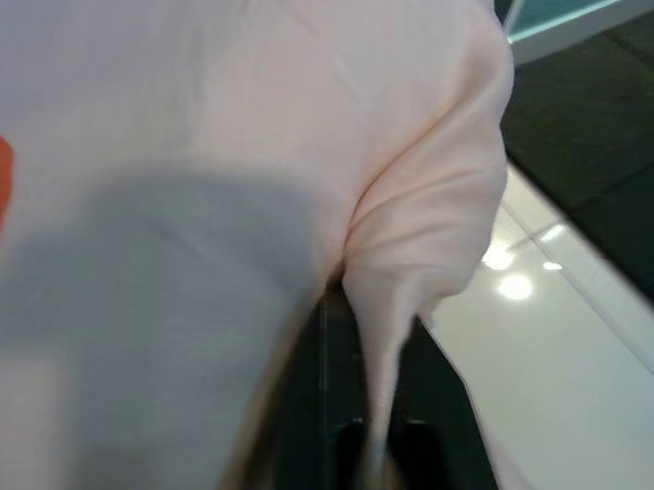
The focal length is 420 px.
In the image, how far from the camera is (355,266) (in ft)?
0.303

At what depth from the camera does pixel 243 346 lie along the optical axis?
8.2 cm

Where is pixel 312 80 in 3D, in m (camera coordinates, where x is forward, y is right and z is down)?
(0.103, -0.003, -0.039)

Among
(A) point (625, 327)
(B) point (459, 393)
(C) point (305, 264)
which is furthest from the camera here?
(A) point (625, 327)

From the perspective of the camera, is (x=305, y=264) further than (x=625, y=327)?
No

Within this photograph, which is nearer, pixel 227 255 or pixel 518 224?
pixel 227 255

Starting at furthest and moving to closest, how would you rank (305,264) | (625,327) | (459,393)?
(625,327) > (305,264) > (459,393)

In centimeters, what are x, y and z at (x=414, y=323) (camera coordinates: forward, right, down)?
(7.6, 1.6, 1.6)

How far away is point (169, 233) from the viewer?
8.5cm

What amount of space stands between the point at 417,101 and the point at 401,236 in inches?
1.55

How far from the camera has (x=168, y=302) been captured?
0.080m

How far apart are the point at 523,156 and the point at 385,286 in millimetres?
902

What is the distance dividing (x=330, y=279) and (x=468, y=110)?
62mm

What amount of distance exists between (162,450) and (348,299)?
4.3cm

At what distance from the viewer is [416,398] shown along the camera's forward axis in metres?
0.064

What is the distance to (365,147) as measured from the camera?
0.355ft

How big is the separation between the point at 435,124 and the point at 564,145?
0.927m

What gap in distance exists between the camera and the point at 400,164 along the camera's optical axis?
0.109 meters

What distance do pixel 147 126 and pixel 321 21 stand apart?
0.049 metres

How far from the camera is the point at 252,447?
72mm

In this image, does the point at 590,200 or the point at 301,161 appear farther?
the point at 590,200

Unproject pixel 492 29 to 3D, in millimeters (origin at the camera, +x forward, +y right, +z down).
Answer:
(121, 48, -61)

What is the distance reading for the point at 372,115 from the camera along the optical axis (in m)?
0.109
